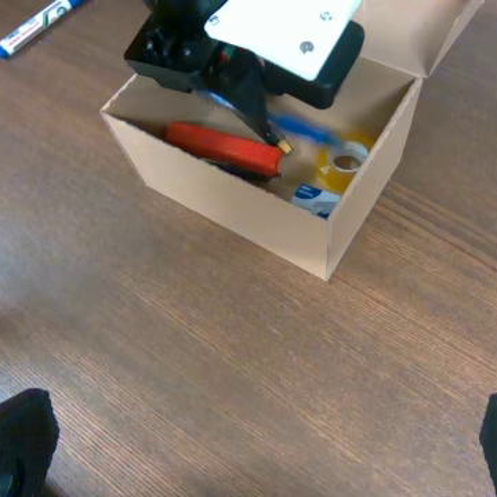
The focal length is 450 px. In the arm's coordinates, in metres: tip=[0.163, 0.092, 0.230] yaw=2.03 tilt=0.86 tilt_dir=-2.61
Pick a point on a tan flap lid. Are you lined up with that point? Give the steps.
Tan flap lid: pixel (414, 28)
Where the gripper would land if lowered straight down: (299, 441)
Error right in the picture ≈ 0.097 m
Error up in the picture ≈ 0.290 m
Picture right, in the arm's axes = (cos(yaw), sin(yaw)) = (cos(2.03), sin(2.03)) = (-0.443, 0.896)
Picture up, in the arm's axes = (-sin(yaw), cos(yaw)) = (-0.896, -0.443)
Move = error right × picture right + error up × picture up = 0.097 × (-0.443, 0.896) + 0.290 × (-0.896, -0.443) = (-0.303, -0.042) m
Goal = tip + move = (0.163, 0.092) + (-0.303, -0.042) = (-0.140, 0.050) m
Length of the move = √((-0.303)² + (-0.042)²) = 0.306 m
Lined up (within 0.02 m)? 0.306 ≥ 0.02, so no
